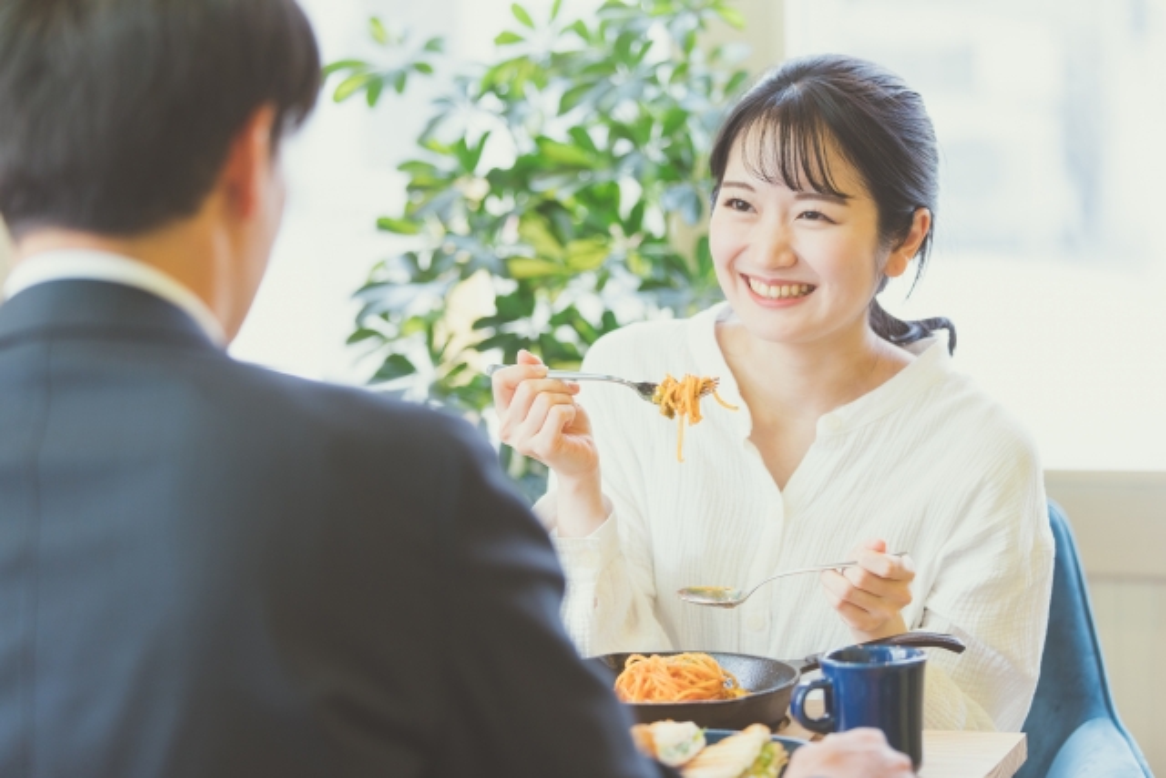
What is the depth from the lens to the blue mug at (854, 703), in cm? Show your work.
Edges: (790, 705), (922, 705)
True size across the line of sight ≈ 8.7 cm
Apparent size = 922 − 790 = 132 px
Focal length ≈ 2750 px
Distance from the camera = focal length × true size / apparent size = 2750 × 8.7 / 132 = 181.2 cm
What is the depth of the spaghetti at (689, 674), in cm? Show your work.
Edges: (614, 684), (737, 680)
True size across the line of sight ≈ 8.5 cm
Apparent size = √((737 − 614)² + (684 − 680)²) = 123 px
Distance from the camera = focal length × true size / apparent size = 2750 × 8.5 / 123 = 190.0 cm
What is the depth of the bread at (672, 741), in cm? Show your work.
Edges: (635, 743), (704, 736)
True size across the line of sight ≈ 4.6 cm
Apparent size = √((704 − 635)² + (743 − 736)²) = 69 px
Distance from the camera = focal length × true size / apparent size = 2750 × 4.6 / 69 = 183.3 cm
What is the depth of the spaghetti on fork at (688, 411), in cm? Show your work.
Edges: (677, 460), (736, 405)
True size across the line of sight ≈ 6.4 cm
Apparent size = √((736 − 677)² + (460 − 405)²) = 81 px
Distance from the camera = focal length × true size / apparent size = 2750 × 6.4 / 81 = 217.3 cm
